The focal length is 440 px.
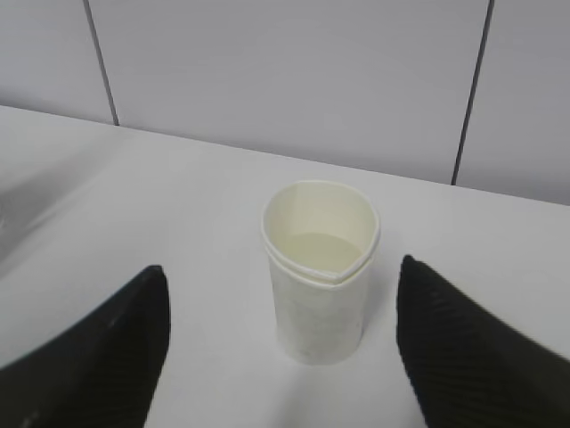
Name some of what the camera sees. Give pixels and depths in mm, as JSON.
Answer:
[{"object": "cup", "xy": [320, 285], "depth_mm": 203}]

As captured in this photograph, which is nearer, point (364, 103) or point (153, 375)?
point (153, 375)

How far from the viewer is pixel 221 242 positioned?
0.358 meters

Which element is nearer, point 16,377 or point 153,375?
point 16,377

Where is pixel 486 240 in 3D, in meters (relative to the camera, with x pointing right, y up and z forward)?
(0.157, -0.034, 0.346)

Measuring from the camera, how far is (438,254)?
13.19 inches

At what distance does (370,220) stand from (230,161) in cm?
25.2

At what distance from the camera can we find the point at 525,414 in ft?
0.218

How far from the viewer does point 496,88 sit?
36.6 cm

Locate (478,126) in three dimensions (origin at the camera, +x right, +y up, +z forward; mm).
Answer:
(169, 63, 388)

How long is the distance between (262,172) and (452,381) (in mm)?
367

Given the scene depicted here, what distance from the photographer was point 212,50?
451 millimetres

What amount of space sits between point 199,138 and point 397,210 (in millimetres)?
259

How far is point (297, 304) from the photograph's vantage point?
225 mm

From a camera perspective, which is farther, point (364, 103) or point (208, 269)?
point (364, 103)

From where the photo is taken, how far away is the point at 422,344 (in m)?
0.104

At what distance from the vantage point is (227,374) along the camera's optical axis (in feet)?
0.847

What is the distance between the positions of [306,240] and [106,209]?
216 mm
